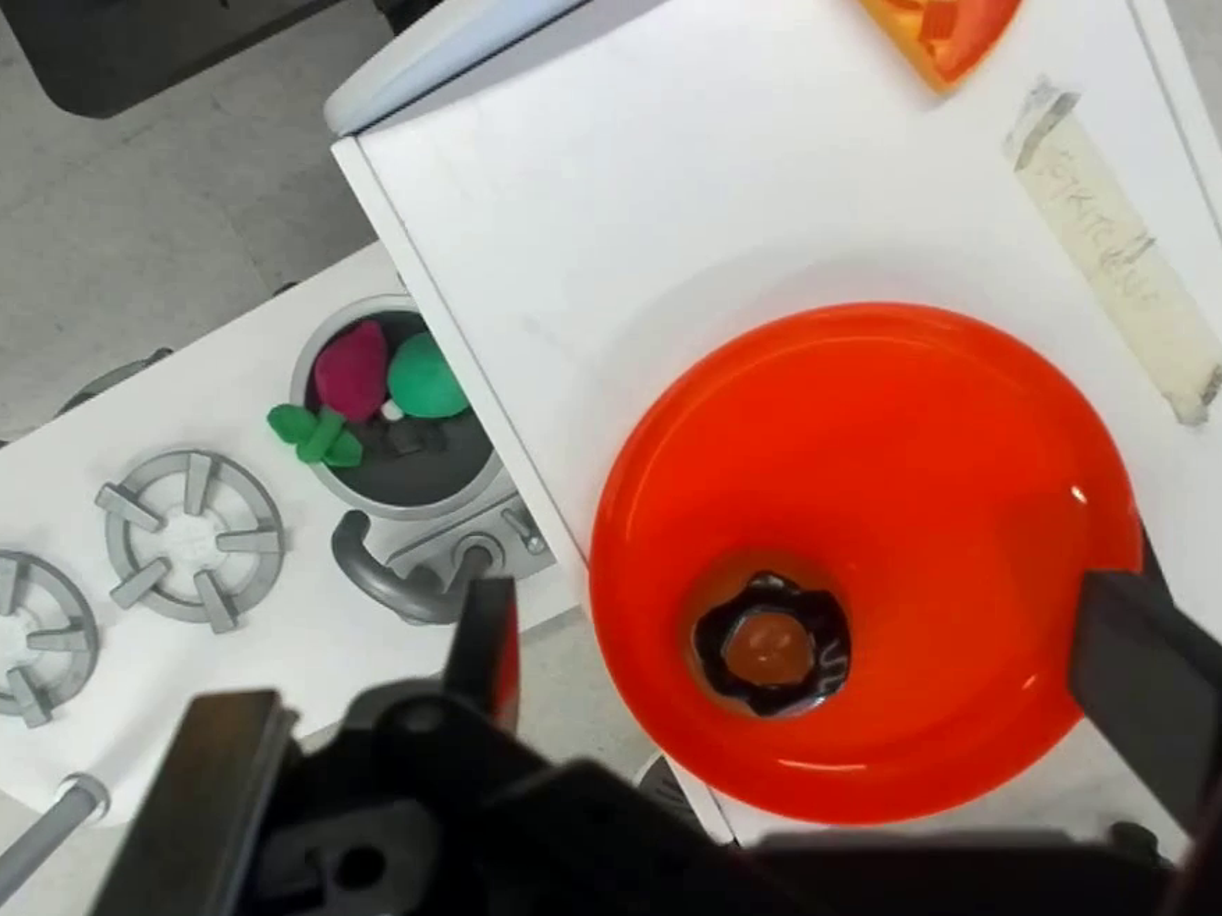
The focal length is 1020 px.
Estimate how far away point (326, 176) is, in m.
1.121
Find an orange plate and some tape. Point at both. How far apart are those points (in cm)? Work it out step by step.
Orange plate: at (935, 461), depth ≈ 35.3 cm
Tape: at (1122, 258), depth ≈ 33.8 cm
Difference across the image ≈ 8.8 cm
Depth difference = 35.3 - 33.8 = 1.5 cm
Distance = sqrt(difference across the image^2 + depth difference^2) = sqrt(8.8^2 + 1.5^2) = 8.9 cm
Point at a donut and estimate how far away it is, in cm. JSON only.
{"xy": [771, 646], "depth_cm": 34.5}
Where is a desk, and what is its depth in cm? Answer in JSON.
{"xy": [685, 195], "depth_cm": 33.9}
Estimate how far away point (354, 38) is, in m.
1.092
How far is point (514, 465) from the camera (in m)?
0.362
